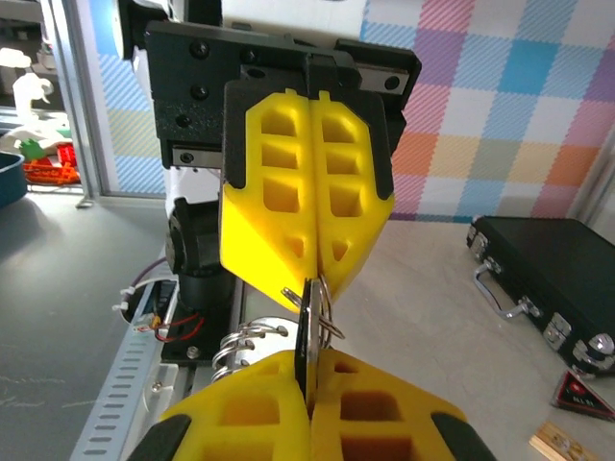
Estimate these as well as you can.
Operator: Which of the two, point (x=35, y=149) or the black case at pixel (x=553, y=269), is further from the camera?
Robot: point (x=35, y=149)
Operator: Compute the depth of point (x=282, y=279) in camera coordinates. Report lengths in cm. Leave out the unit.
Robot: 10.2
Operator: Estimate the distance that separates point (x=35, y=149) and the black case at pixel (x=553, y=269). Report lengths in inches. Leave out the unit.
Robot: 38.3
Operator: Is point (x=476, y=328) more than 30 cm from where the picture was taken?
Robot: Yes.
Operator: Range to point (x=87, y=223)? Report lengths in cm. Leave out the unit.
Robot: 62.8
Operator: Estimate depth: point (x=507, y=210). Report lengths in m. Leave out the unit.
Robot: 0.831
